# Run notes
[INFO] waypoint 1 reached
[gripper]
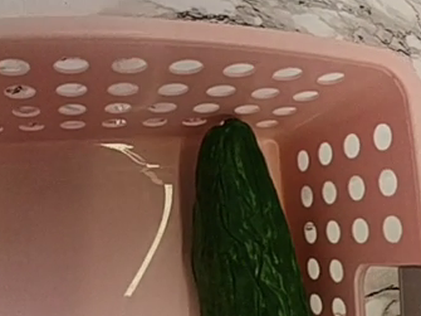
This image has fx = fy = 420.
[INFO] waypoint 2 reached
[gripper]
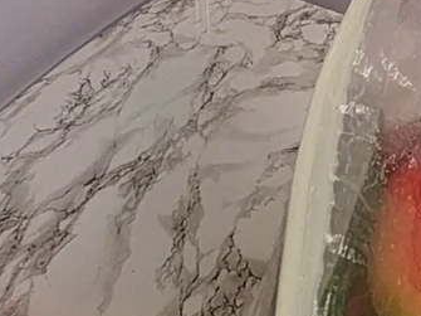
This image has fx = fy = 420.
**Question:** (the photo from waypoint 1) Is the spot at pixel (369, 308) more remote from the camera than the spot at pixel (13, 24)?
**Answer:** Yes

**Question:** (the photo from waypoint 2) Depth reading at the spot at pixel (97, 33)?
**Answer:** Approximately 24.1in

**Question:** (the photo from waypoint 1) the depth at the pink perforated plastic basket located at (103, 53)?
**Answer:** Approximately 3.9in

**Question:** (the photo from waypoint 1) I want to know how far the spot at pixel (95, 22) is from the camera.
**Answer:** Approximately 3.6in

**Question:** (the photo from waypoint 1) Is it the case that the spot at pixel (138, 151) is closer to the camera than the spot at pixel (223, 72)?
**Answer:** No

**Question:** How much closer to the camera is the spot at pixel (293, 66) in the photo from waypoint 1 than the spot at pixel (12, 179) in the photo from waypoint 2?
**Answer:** 12.1in

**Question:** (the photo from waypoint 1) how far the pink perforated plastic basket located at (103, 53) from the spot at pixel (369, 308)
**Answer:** Approximately 6.8in

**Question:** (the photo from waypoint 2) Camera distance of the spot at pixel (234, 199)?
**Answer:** Approximately 15.1in

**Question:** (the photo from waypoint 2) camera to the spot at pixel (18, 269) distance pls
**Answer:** Approximately 13.8in

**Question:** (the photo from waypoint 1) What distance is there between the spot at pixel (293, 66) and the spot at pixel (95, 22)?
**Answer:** Approximately 2.1in

